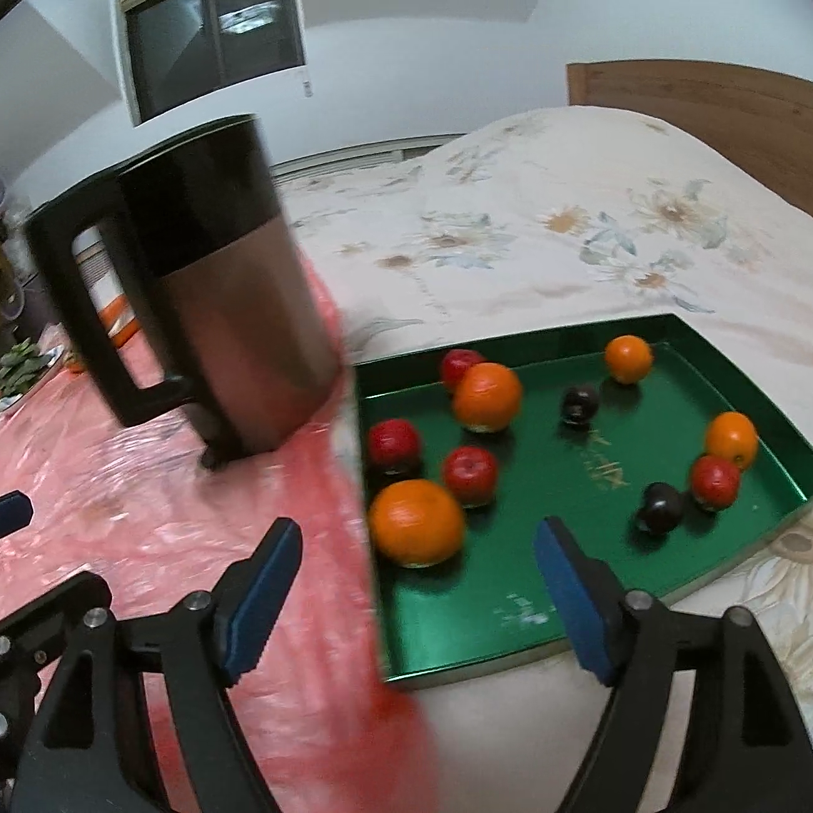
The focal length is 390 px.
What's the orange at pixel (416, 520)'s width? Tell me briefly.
Around 44 mm across.
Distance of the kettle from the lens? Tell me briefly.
178 mm.
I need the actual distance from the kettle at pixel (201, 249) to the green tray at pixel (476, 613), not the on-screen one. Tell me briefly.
Roughly 242 mm.
